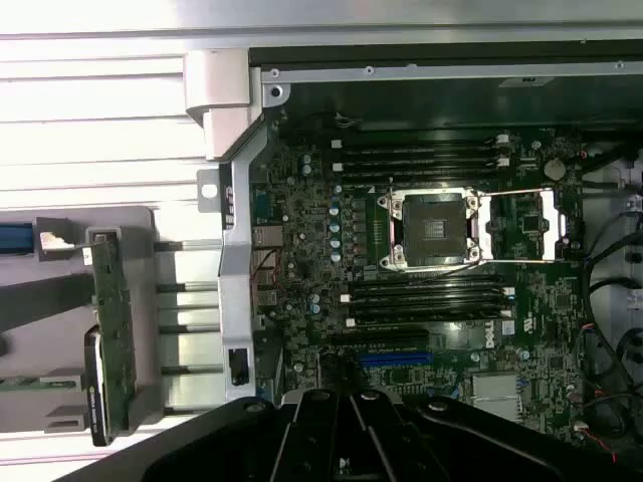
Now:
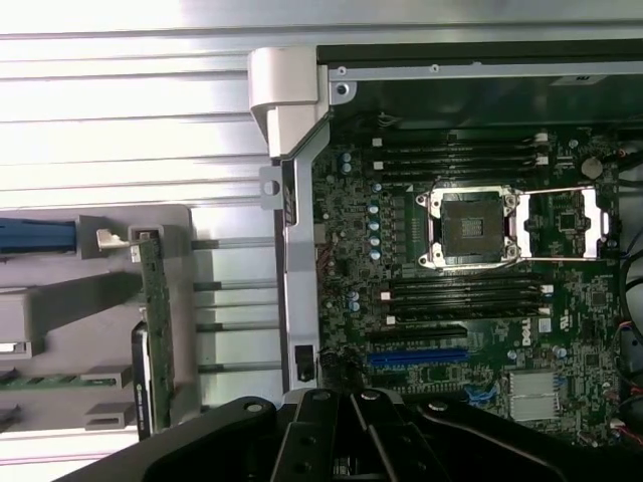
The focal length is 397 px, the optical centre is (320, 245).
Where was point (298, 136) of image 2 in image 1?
[232, 138]
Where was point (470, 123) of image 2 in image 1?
[432, 124]
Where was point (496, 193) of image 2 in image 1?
[459, 194]
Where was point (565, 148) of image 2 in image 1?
[528, 149]
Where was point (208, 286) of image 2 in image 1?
[171, 288]
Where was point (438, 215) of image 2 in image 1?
[400, 217]
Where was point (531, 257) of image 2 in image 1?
[494, 259]
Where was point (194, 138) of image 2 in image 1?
[156, 139]
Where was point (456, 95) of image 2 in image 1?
[402, 97]
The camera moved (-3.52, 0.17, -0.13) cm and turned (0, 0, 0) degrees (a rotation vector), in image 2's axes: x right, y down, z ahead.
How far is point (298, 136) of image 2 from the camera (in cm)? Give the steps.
Same point in image 1: (232, 138)
Lens distortion: small
With the camera's turn undone = (232, 138) rotated by (0, 0, 0) degrees = (232, 138)
Parallax in x = 232 - 298 = -66 px
Pixels from centre = 232 - 320 = -88 px
Depth = (focal length × move right - pixels from centre × move ahead) / parallax = (397 × (-3.52) - (-88) × (-0.13)) / (-66) = (-1397.44 - 11.44) / (-66) = -1408.88 / (-66) = 21.3 cm
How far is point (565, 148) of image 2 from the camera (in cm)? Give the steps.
Same point in image 1: (528, 149)
Lens distortion: small
With the camera's turn undone = (528, 149) rotated by (0, 0, 0) degrees = (528, 149)
Parallax in x = 528 - 565 = -37 px
Pixels from centre = 528 - 320 = 208 px
Depth = (focal length × move right - pixels from centre × move ahead) / parallax = (397 × (-3.52) - 208 × (-0.13)) / (-37) = (-1397.44 - (-27.04)) / (-37) = -1370.4 / (-37) = 37.0 cm
